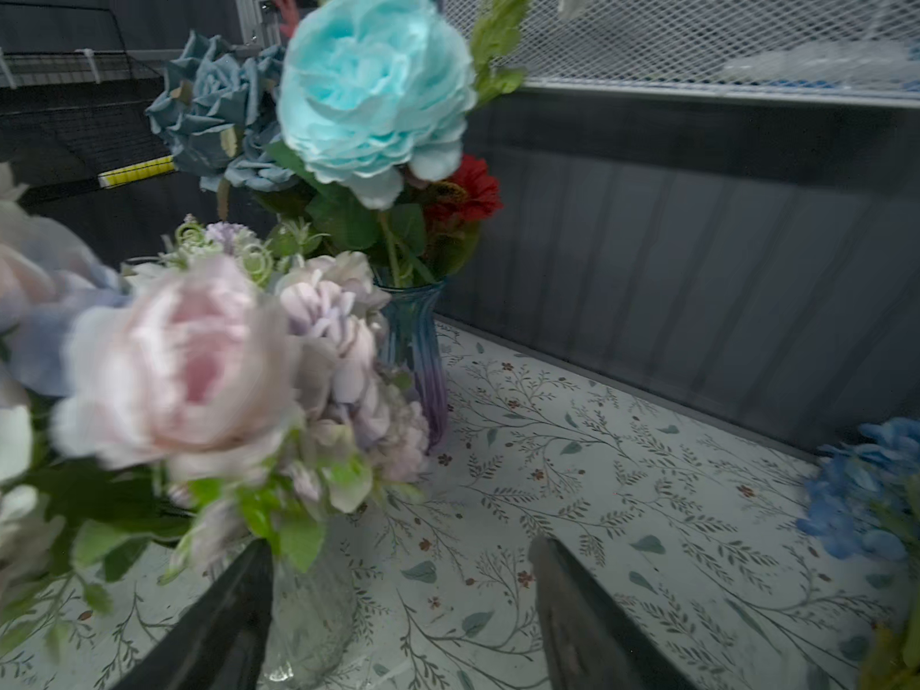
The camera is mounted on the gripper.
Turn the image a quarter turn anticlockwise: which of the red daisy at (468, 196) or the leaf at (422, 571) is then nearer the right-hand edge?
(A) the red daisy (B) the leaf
B
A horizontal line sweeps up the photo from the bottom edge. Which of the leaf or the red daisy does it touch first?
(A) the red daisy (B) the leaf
B
